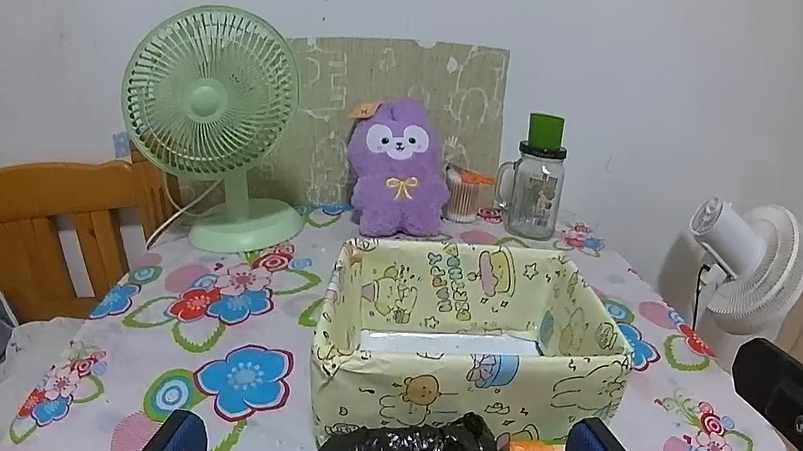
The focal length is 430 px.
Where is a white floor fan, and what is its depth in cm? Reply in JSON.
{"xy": [746, 271], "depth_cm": 61.6}
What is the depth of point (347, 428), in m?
0.254
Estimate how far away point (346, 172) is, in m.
0.704
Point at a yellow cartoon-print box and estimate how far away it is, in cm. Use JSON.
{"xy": [472, 355], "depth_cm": 22.8}
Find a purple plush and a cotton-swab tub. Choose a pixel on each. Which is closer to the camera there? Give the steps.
Purple plush: at (398, 169), depth: about 58.6 cm
Cotton-swab tub: at (465, 197), depth: about 65.0 cm
Compare the depths: 58.6 < 65.0
Closer to the camera: purple plush
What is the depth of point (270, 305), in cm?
45.0
